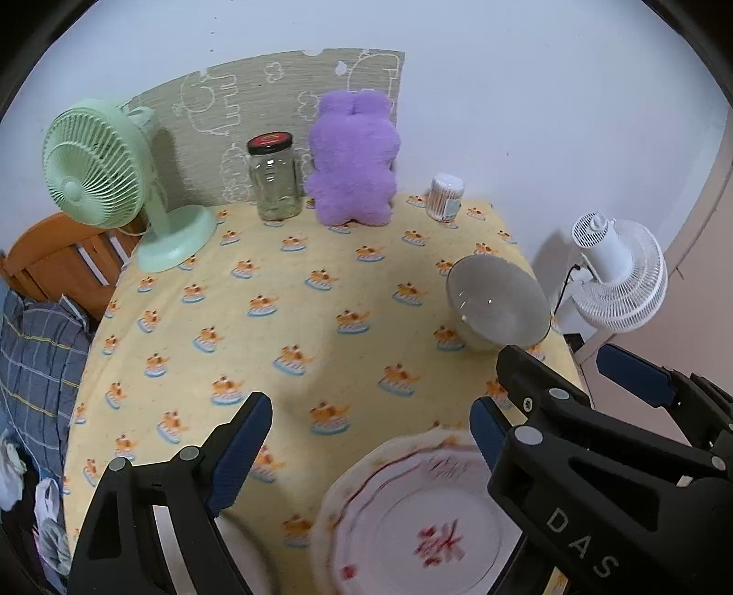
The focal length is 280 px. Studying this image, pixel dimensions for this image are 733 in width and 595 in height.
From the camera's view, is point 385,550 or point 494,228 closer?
point 385,550

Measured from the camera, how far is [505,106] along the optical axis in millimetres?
349

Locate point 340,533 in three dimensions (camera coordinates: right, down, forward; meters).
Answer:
(-0.021, 0.157, 0.162)

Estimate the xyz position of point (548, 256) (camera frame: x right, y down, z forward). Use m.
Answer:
(0.507, -0.180, 0.667)

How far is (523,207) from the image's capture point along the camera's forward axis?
53.7 centimetres

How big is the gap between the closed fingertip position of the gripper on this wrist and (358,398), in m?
0.154

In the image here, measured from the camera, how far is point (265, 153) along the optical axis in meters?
0.332

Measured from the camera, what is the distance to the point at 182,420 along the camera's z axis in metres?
0.244

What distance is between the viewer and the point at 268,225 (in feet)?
1.415

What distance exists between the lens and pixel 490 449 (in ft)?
0.253

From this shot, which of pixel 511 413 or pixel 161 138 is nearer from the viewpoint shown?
pixel 511 413

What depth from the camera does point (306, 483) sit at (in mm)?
224

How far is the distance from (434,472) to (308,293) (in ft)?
0.833

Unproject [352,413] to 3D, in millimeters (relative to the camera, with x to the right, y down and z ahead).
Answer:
(-17, 93, 267)

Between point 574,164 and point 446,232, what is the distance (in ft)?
1.255

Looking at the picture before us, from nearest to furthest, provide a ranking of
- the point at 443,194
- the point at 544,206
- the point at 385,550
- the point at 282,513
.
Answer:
the point at 385,550, the point at 282,513, the point at 443,194, the point at 544,206

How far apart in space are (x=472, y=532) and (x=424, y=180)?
1.786 feet

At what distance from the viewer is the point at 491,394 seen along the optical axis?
11.15 inches

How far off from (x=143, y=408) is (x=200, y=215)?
1.127 ft

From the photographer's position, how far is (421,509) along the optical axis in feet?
0.633

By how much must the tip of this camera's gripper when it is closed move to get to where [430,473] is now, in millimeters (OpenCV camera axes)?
(49, 89, 68)

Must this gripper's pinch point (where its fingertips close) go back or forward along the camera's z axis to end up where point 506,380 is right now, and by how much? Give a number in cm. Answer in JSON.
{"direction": "back", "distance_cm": 2.3}

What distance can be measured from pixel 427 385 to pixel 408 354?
1.64 inches

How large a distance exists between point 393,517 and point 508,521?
103 millimetres

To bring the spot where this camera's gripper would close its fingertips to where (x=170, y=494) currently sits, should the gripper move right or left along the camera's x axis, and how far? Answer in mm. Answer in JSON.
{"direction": "left", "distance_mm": 53}

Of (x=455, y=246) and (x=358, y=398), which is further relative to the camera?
(x=455, y=246)

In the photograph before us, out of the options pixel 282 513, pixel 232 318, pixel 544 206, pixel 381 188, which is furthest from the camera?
pixel 544 206
